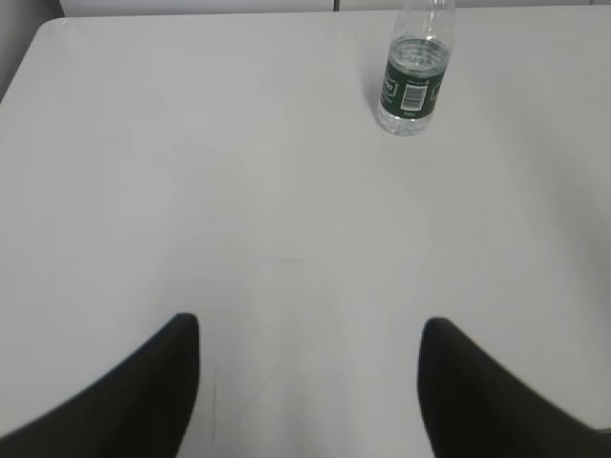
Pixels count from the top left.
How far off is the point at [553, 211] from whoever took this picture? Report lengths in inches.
approx. 17.4 inches
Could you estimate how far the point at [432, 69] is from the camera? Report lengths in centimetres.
approx. 44.7 centimetres
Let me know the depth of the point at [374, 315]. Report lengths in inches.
approx. 14.6 inches
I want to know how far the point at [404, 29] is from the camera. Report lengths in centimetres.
approx. 44.1 centimetres
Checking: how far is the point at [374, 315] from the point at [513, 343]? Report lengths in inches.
approx. 4.1 inches
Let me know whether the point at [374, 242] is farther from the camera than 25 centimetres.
yes
